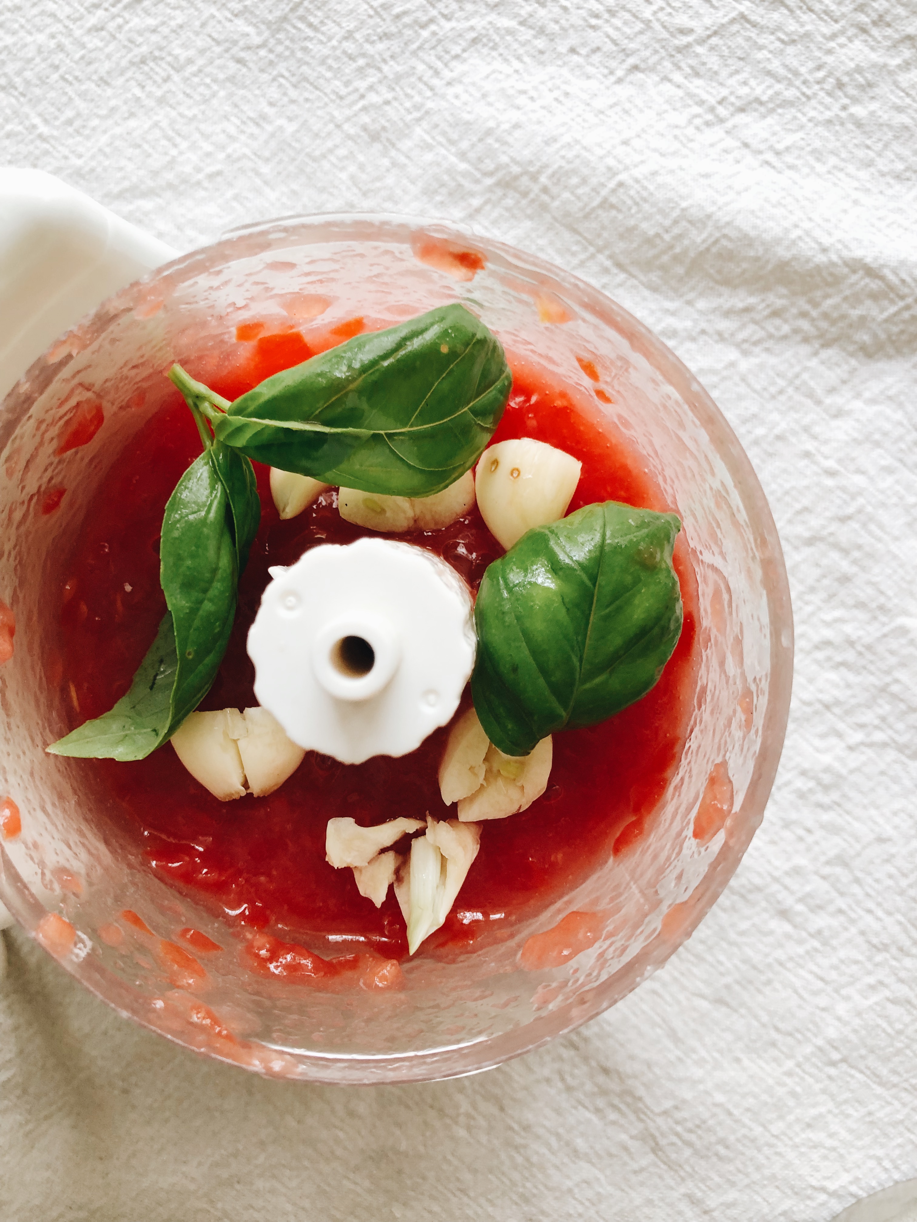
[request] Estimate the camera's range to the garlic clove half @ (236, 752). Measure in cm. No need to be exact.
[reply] Approximately 28 cm.
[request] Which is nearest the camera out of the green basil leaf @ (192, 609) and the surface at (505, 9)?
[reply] The green basil leaf @ (192, 609).
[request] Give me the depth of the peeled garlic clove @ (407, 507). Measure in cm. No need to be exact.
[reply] Estimated at 28 cm.
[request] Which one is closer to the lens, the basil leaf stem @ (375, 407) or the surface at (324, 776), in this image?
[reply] It looks like the basil leaf stem @ (375, 407) is nearer.
